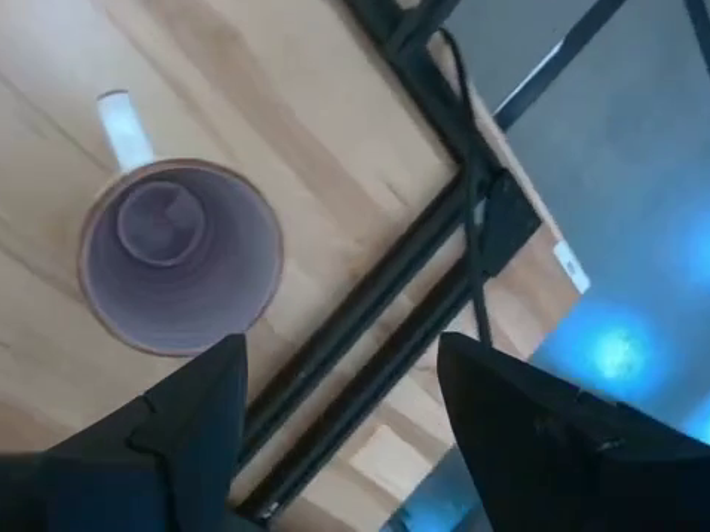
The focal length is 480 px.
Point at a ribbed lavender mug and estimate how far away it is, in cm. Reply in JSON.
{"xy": [181, 237], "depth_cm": 29.5}
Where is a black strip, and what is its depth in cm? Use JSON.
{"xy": [571, 49], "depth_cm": 132.8}
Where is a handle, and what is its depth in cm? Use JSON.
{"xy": [125, 133], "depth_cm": 19.9}
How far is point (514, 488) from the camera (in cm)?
7.6
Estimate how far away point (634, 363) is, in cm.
179.7
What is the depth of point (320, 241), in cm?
33.8
